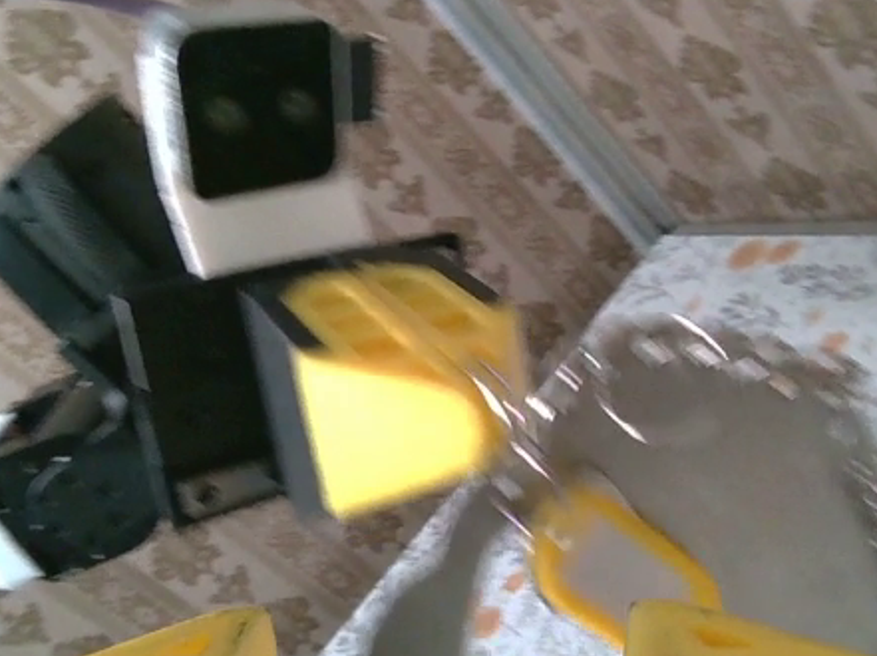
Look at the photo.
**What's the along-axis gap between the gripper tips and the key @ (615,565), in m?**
0.041 m

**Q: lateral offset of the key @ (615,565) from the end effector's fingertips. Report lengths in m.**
right by 0.031 m

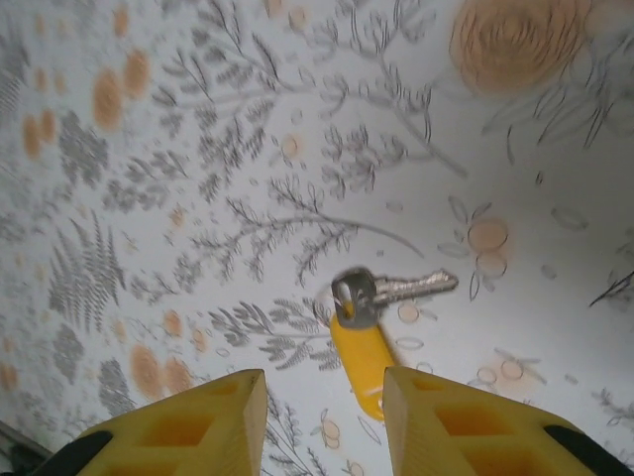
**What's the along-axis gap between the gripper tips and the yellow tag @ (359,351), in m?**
0.055 m

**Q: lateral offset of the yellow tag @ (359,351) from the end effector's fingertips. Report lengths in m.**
right by 0.015 m

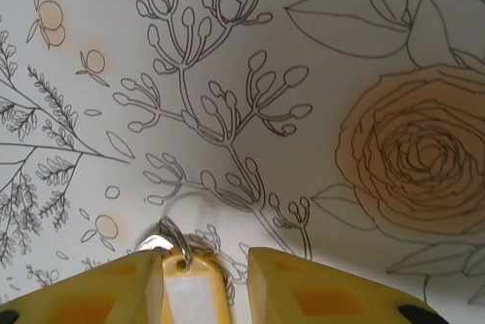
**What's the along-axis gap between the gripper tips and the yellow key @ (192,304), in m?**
0.014 m

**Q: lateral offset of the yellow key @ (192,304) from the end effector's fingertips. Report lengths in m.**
left by 0.004 m

